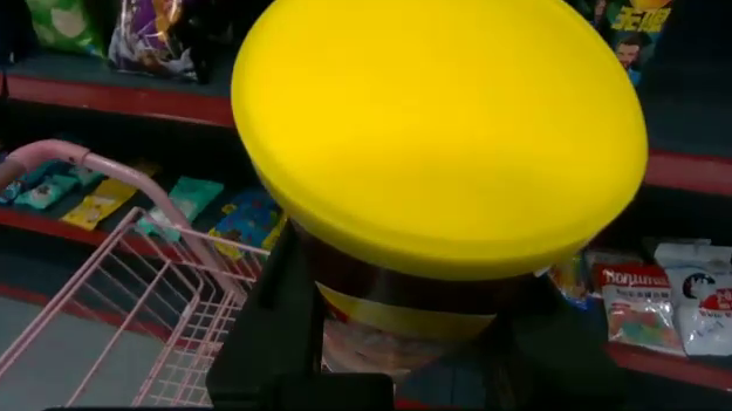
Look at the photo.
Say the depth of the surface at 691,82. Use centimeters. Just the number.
56.0
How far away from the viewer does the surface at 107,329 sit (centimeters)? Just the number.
134.3
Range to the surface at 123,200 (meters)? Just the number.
1.010
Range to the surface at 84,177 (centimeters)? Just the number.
108.6
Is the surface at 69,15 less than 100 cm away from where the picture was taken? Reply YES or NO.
YES
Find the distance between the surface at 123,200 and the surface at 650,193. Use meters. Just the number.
1.271
